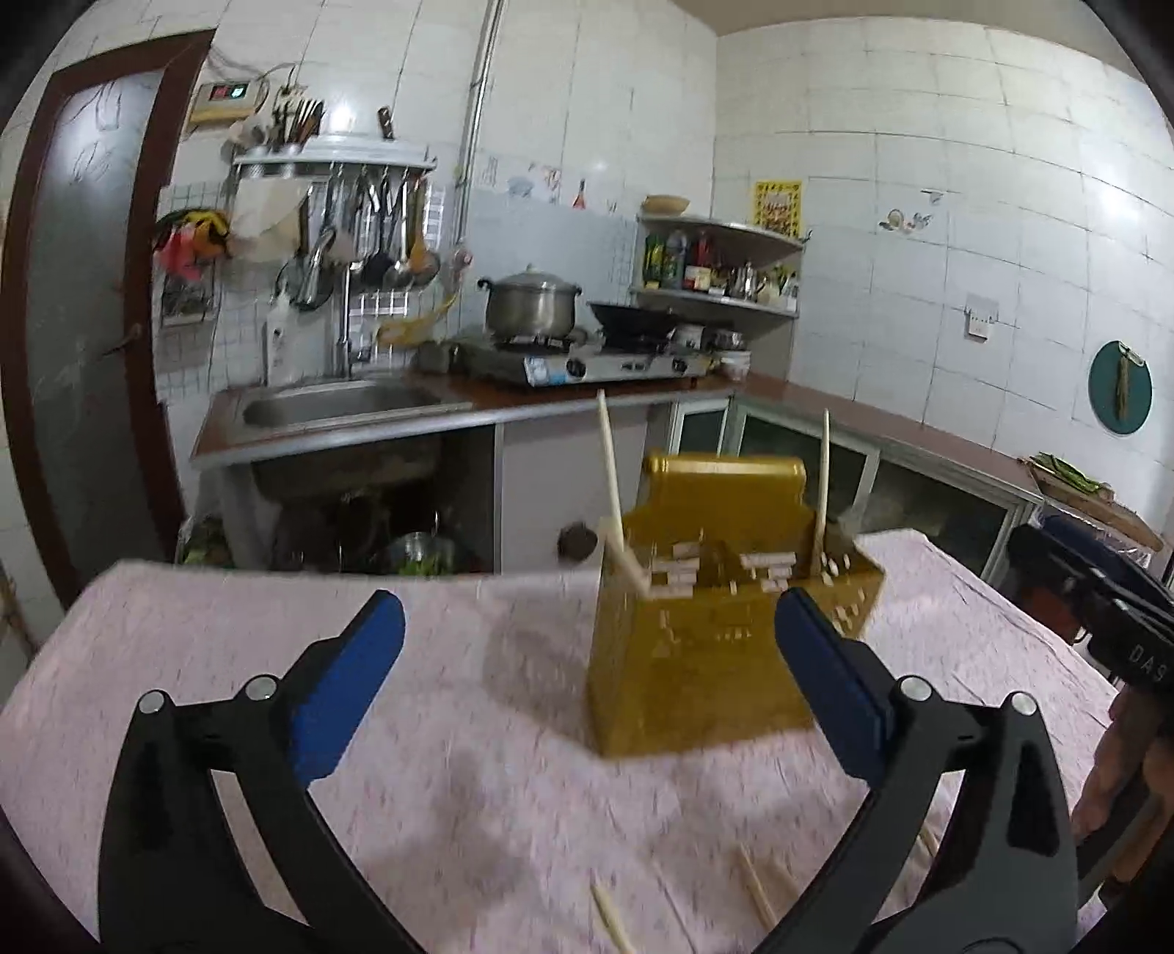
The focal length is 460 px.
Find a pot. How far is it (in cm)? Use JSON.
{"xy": [527, 303], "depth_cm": 110.8}
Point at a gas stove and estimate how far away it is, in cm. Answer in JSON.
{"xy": [544, 362], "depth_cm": 104.6}
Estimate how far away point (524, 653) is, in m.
0.31
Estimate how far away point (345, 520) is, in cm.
112.7
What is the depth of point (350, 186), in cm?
95.4
